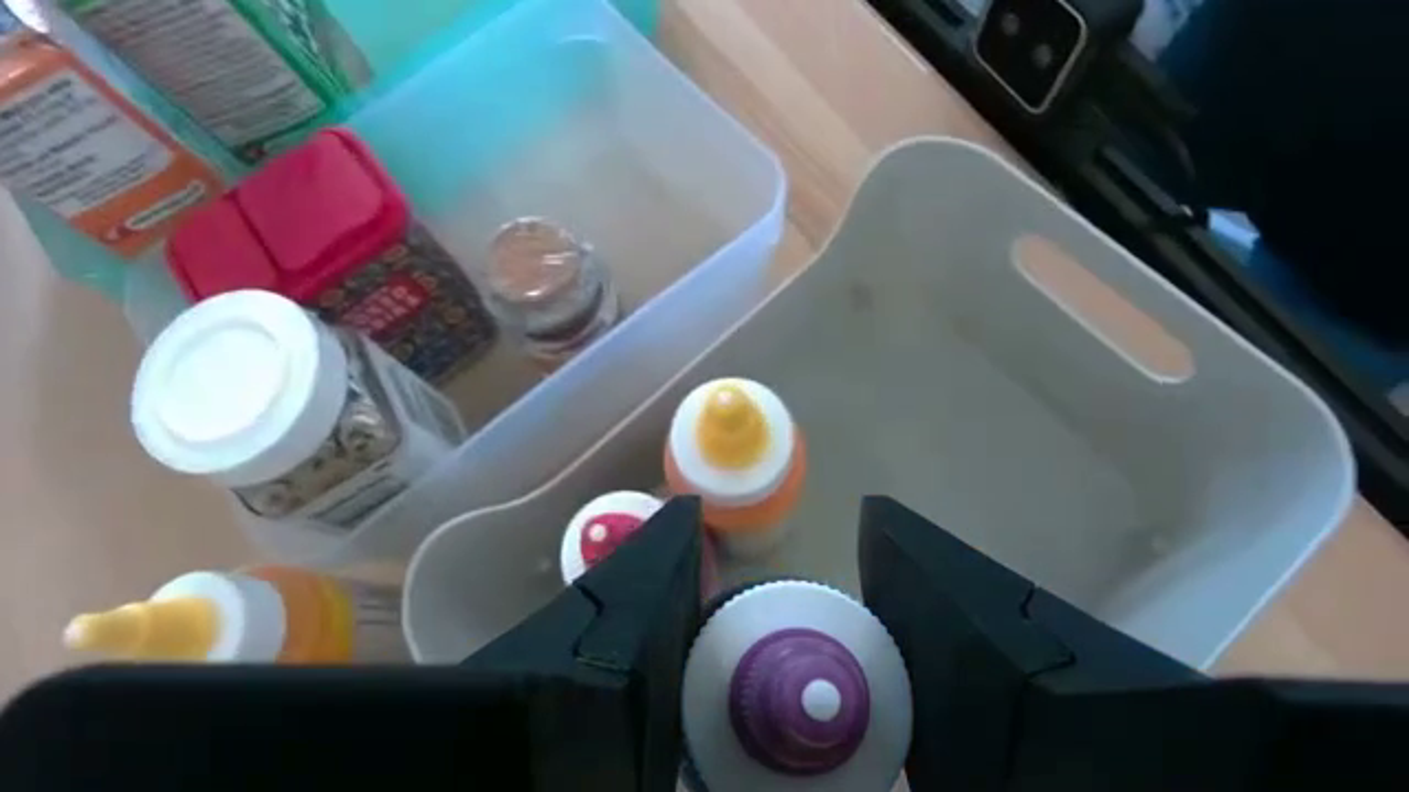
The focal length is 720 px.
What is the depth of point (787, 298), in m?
0.218
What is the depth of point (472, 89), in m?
0.260
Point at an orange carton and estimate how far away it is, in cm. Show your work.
Pixel: (80, 152)
Endpoints: (41, 203), (124, 100)
Span in pixels = sqrt((124 - 41)^2 + (203 - 100)^2) = 132 px
True span ≈ 4.0 cm
Distance from the camera = focal length * true span / span in pixels = 720 * 4.0 / 132 = 21.8 cm
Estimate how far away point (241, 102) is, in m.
0.228
